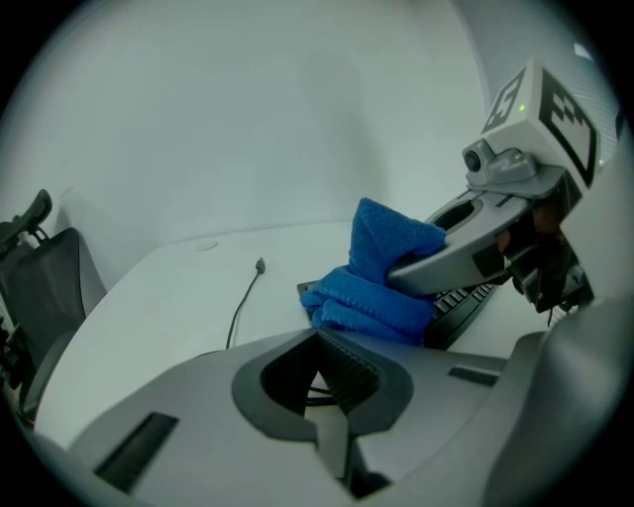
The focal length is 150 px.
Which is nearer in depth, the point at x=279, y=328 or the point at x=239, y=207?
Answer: the point at x=279, y=328
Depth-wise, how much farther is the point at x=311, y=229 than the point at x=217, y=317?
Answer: 9.0 in
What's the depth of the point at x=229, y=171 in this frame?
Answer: 11.8 in
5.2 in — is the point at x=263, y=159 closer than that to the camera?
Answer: no
